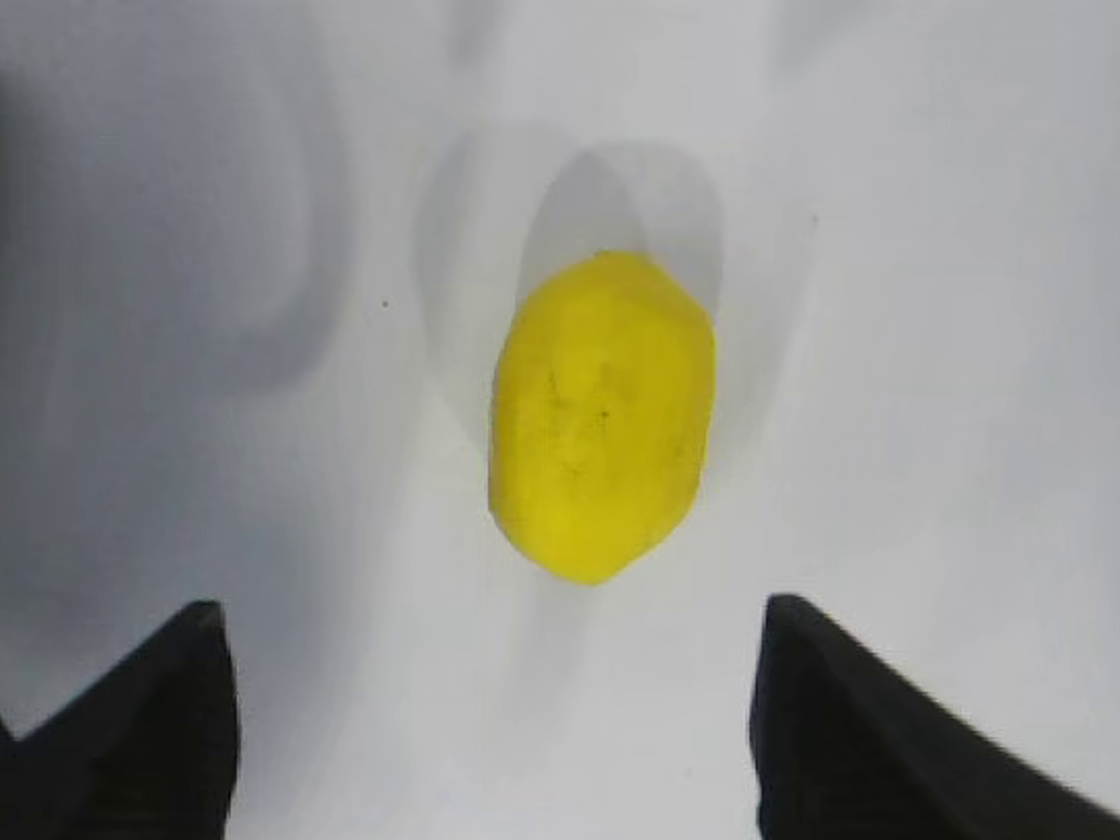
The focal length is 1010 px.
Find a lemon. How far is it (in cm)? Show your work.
Location: (604, 412)
Edges: (578, 581), (623, 253)
Apparent span = √((623 - 578)² + (581 - 253)²) = 331 px
Physical span ≈ 6.8 cm
Distance from the camera = focal length × physical span / apparent span = 1010 × 6.8 / 331 = 20.7 cm
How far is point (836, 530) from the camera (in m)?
0.241
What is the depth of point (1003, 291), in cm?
23.1
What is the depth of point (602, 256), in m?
0.207
